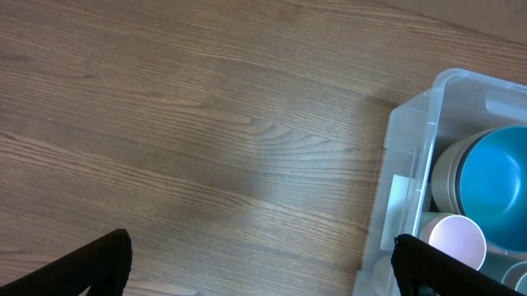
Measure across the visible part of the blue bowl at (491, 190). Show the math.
True span ~ 15.8 cm
Edges: (491, 132), (491, 242)
Span in the image = 242 - 132 = 110 px
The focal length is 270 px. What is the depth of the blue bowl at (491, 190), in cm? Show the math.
Depth = focal length * true span / span in the image = 270 * 15.8 / 110 = 38.8 cm
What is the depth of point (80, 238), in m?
0.408
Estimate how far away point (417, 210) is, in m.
0.308
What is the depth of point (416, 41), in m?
0.461
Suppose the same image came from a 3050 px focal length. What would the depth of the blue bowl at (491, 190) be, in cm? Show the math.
Depth = focal length * true span / span in the image = 3050 * 15.8 / 110 = 438.1 cm
